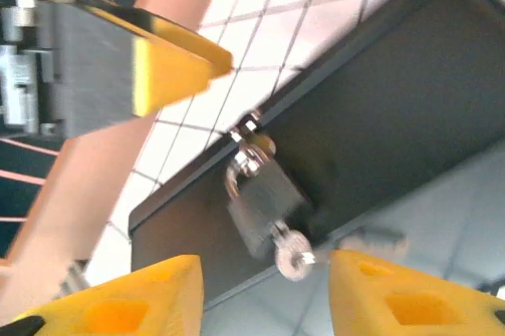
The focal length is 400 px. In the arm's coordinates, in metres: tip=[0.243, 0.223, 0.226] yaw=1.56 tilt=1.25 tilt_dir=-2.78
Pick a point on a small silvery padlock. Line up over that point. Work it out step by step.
Small silvery padlock: at (265, 196)
Where the gripper would land: (390, 304)
Offset right in the picture ≈ -0.038 m
Offset up in the picture ≈ 0.046 m
Picture right, in the arm's axes = (cos(yaw), sin(yaw)) = (cos(1.56), sin(1.56)) = (0.011, 1.000)
Picture up, in the arm's axes = (-sin(yaw), cos(yaw)) = (-1.000, 0.011)
Move = offset right * picture right + offset up * picture up = -0.038 * (0.011, 1.000) + 0.046 * (-1.000, 0.011) = (-0.046, -0.037) m
Goal = tip + move = (0.243, 0.223) + (-0.046, -0.037) = (0.197, 0.186) m
Length of the move = sqrt((-0.046)^2 + (-0.037)^2) = 0.059 m
Lined up before moving (within 0.02 m)? 0.059 >= 0.02, so no
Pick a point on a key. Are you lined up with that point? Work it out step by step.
Key: at (292, 255)
Where the gripper would land: (390, 304)
Offset right in the picture ≈ -0.029 m
Offset up in the picture ≈ 0.020 m
Picture right, in the arm's axes = (cos(yaw), sin(yaw)) = (cos(1.56), sin(1.56)) = (0.011, 1.000)
Picture up, in the arm's axes = (-sin(yaw), cos(yaw)) = (-1.000, 0.011)
Move = offset right * picture right + offset up * picture up = -0.029 * (0.011, 1.000) + 0.020 * (-1.000, 0.011) = (-0.020, -0.029) m
Goal = tip + move = (0.243, 0.223) + (-0.020, -0.029) = (0.223, 0.194) m
Length of the move = sqrt((-0.020)^2 + (-0.029)^2) = 0.035 m
Lined up (within 0.02 m)? 0.035 >= 0.02, so no
